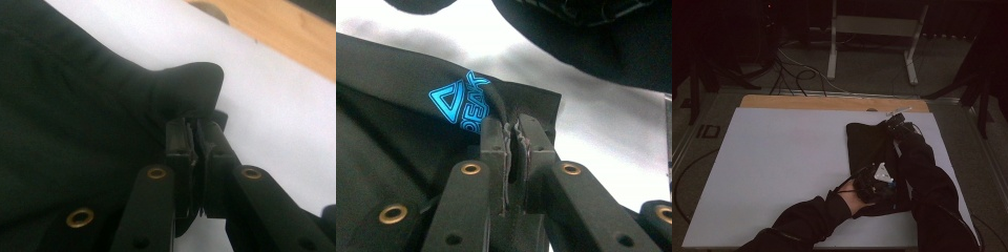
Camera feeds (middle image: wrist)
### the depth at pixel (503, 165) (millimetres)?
80 millimetres

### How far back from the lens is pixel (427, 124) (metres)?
0.156 metres

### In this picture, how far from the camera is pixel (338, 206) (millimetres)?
109 millimetres

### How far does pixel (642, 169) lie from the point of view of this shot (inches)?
7.1 inches

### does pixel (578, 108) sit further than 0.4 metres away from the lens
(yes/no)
no

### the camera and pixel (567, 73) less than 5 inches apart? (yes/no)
no

